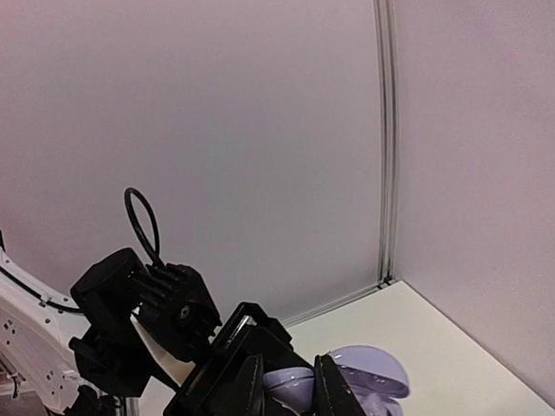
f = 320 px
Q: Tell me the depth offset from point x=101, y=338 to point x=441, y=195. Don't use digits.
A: thirty-six centimetres
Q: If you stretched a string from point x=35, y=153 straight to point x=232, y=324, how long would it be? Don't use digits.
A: fifty-one centimetres
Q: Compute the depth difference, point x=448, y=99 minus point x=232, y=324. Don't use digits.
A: thirty-one centimetres
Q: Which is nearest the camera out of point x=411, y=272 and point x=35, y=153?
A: point x=35, y=153
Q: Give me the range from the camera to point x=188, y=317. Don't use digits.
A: fifteen centimetres
